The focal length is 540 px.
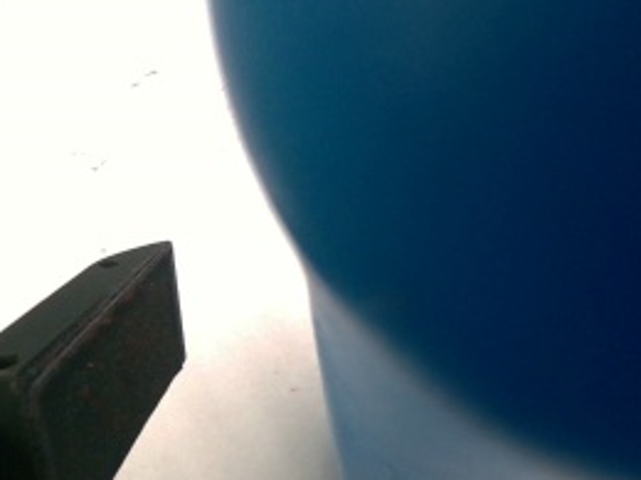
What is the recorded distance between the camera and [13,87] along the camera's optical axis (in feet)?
0.876

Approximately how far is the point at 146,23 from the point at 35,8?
64mm

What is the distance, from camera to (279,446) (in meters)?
0.164

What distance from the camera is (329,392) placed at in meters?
0.171

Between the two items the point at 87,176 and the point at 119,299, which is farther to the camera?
the point at 87,176

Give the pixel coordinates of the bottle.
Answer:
(597, 205)

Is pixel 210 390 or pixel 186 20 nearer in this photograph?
pixel 210 390

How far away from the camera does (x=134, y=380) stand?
3.36 inches

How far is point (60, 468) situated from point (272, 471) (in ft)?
0.339

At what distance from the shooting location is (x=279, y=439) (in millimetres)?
166

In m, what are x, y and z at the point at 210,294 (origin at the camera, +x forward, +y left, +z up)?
(0.196, 0.038, -0.019)

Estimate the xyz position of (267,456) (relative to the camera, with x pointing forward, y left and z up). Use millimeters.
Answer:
(163, 15, -65)

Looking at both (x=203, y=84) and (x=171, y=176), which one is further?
(x=203, y=84)

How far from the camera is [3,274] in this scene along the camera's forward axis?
20.7cm

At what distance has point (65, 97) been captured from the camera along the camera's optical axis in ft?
0.855

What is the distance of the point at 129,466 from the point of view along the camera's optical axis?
0.166 metres

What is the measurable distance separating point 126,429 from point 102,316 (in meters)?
0.019

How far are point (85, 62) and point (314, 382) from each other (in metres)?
0.202
